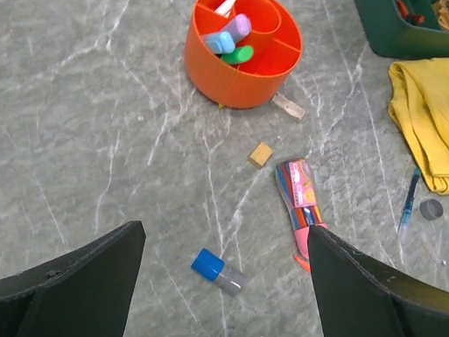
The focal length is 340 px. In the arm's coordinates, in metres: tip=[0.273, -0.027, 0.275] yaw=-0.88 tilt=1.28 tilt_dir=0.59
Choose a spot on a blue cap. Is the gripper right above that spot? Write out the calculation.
Blue cap: pixel (207, 264)
Spot straight below the gripper: (161, 290)
Gap right in the image ≈ 0.046 m
Gap up in the image ≈ 0.027 m
Image right, in the arm's axes = (cos(yaw), sin(yaw)) = (cos(-0.88), sin(-0.88)) = (0.637, -0.771)
Image up, in the arm's axes = (-sin(yaw), cos(yaw)) = (0.771, 0.637)
Move = gap right · image right + gap up · image up = 0.046 · (0.637, -0.771) + 0.027 · (0.771, 0.637) = (0.050, -0.018) m
Goal = tip + move = (0.273, -0.027) + (0.050, -0.018) = (0.323, -0.045) m
Length of the move = √(0.050² + (-0.018)²) = 0.053 m
Lined up (within 0.02 m)? 0.053 ≥ 0.02, so no
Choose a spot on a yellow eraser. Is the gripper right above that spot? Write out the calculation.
Yellow eraser: pixel (262, 153)
Spot straight below the gripper: (161, 290)
Gap right in the image ≈ 0.119 m
Gap up in the image ≈ 0.187 m
Image right, in the arm's axes = (cos(yaw), sin(yaw)) = (cos(-0.88), sin(-0.88)) = (0.637, -0.771)
Image up, in the arm's axes = (-sin(yaw), cos(yaw)) = (0.771, 0.637)
Move = gap right · image right + gap up · image up = 0.119 · (0.637, -0.771) + 0.187 · (0.771, 0.637) = (0.220, 0.027) m
Goal = tip + move = (0.273, -0.027) + (0.220, 0.027) = (0.493, 0.000) m
Length of the move = √(0.220² + 0.027²) = 0.222 m
Lined up (within 0.02 m)? 0.222 ≥ 0.02, so no
